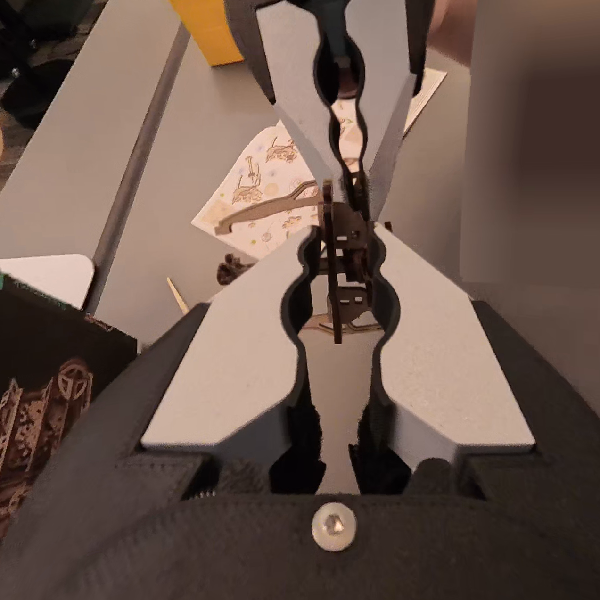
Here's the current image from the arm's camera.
How far is the spot at column 296, row 150 away from the spot at column 130, row 447, in centimetres? Round it.
Answer:
approximately 37 cm
How much more depth does the spot at column 211, row 181 have than the spot at column 244, row 281, in centimetres? Round it.
Answer:
approximately 31 cm
Compare the depth of the spot at column 396, row 472 and the spot at column 505, row 450; which is closer to the camera?
Answer:
the spot at column 505, row 450
How far off is the spot at column 211, row 181 from the spot at column 153, row 9, in centimetres? Round it.
Answer:
approximately 41 cm
